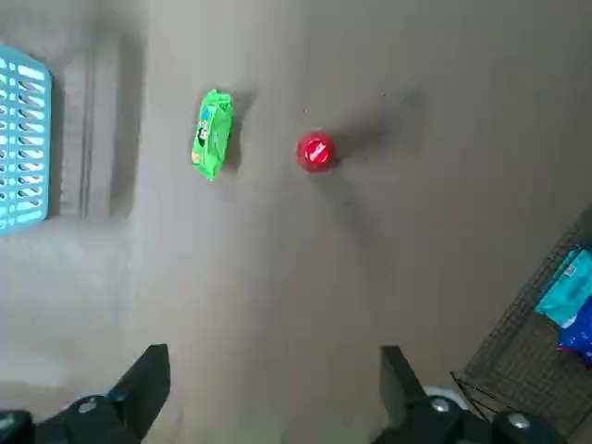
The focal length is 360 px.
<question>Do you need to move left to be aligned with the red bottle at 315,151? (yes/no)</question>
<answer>no</answer>
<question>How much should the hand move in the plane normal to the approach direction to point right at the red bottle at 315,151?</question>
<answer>right: 2.7 centimetres, up: 10.4 centimetres</answer>
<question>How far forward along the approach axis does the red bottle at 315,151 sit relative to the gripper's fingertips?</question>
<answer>23.4 centimetres</answer>
